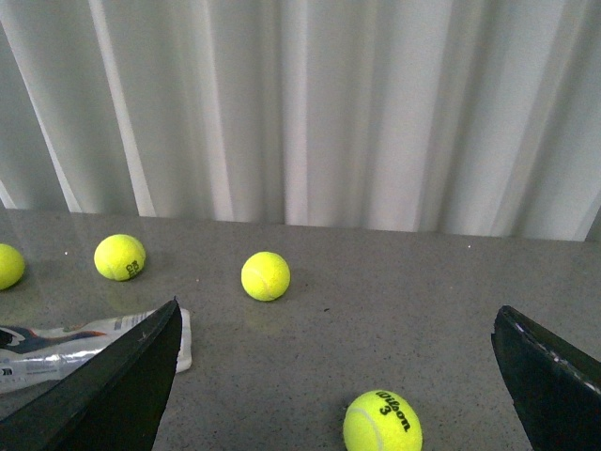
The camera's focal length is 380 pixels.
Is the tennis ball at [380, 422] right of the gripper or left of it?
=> Right
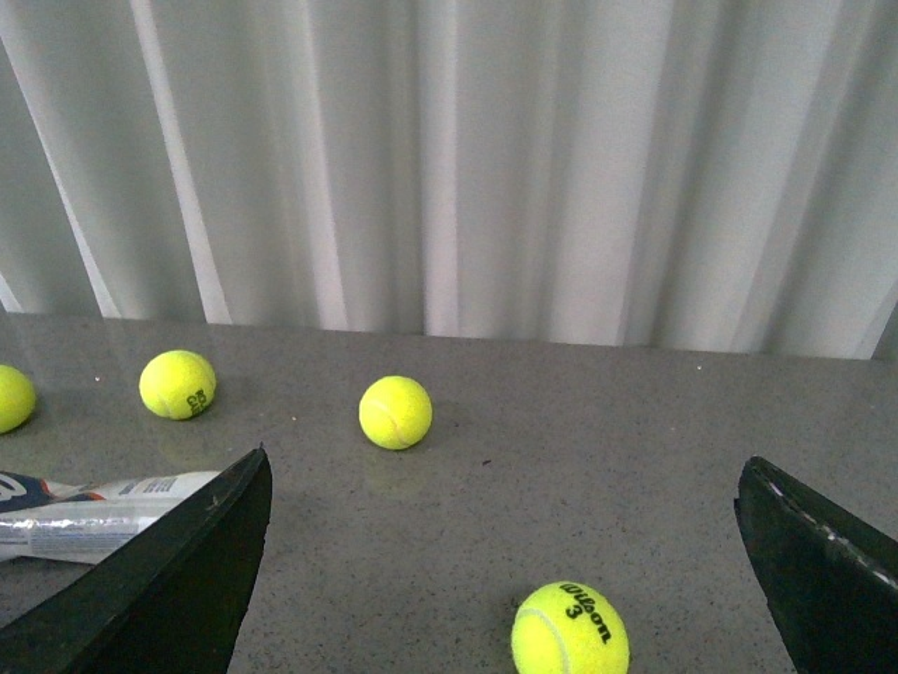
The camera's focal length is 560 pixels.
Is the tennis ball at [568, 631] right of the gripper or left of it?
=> Right
